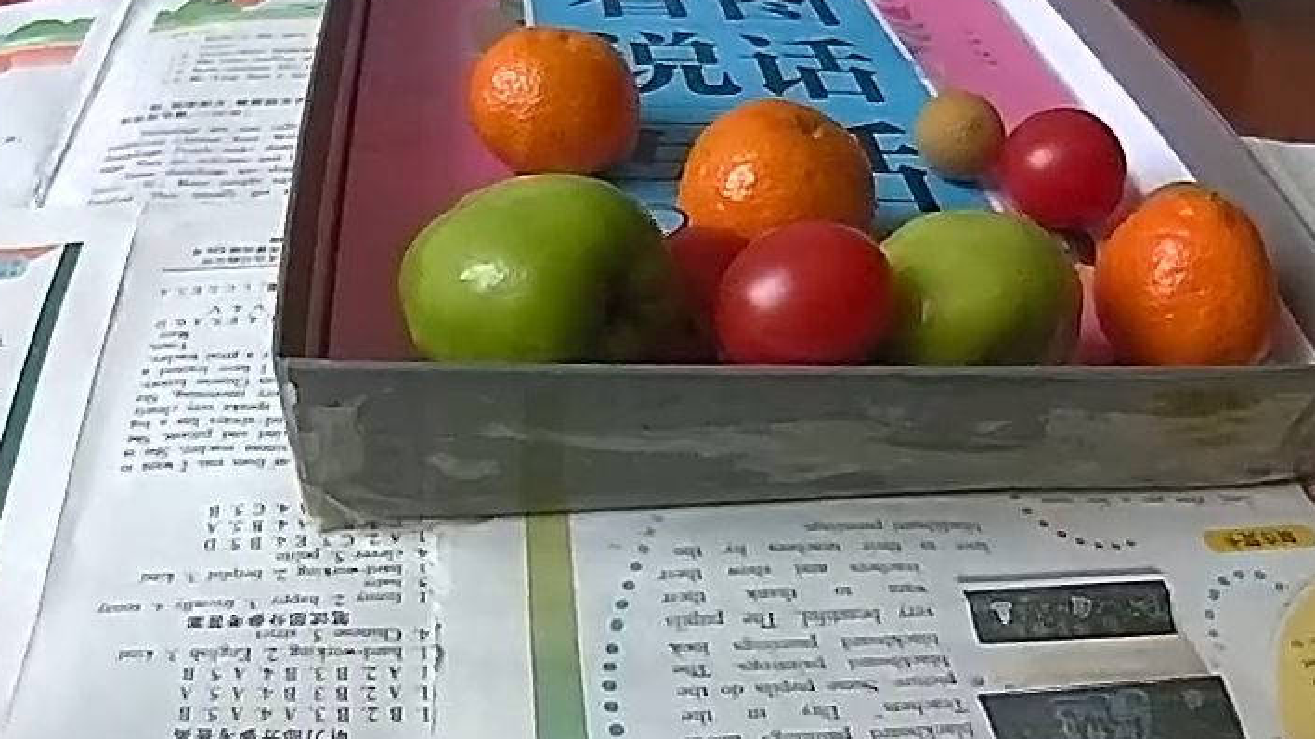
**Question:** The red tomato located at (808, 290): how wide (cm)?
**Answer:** 2.9cm

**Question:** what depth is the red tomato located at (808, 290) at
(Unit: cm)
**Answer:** 18.6cm

